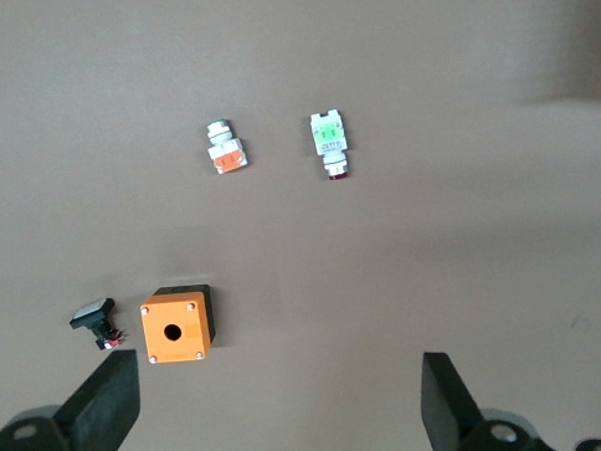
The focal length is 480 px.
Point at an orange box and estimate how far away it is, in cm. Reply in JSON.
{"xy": [178, 313], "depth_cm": 58.7}
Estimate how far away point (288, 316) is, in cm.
65.0
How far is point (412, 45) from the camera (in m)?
0.591
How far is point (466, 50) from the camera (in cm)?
59.1
